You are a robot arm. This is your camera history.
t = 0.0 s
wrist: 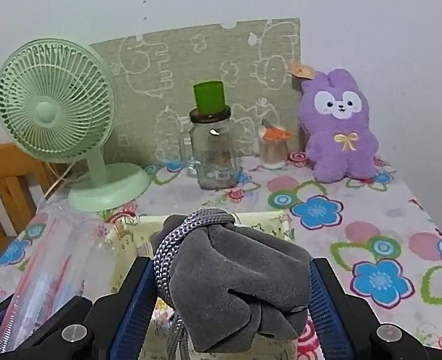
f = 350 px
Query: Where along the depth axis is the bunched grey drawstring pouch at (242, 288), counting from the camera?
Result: 9.5 cm
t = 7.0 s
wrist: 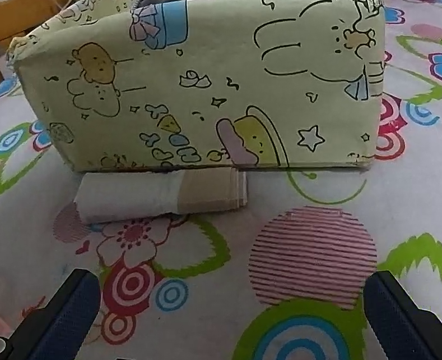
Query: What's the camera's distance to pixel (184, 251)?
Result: 16.4 cm
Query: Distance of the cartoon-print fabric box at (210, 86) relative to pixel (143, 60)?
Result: 3.4 cm
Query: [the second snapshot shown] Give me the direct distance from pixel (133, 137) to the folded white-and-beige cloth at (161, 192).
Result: 3.6 cm
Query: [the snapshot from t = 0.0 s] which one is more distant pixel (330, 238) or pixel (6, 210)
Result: pixel (6, 210)
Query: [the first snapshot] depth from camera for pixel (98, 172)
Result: 64.4 cm
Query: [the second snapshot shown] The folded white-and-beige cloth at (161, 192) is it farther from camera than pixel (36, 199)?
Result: no
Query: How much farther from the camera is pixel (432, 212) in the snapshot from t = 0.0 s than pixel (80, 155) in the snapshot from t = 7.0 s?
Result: 59.0 cm
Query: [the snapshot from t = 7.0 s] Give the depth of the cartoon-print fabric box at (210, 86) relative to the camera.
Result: 15.7 cm
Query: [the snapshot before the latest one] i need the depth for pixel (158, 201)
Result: 61.5 cm
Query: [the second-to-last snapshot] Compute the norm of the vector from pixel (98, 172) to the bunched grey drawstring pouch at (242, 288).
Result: 60.3 cm
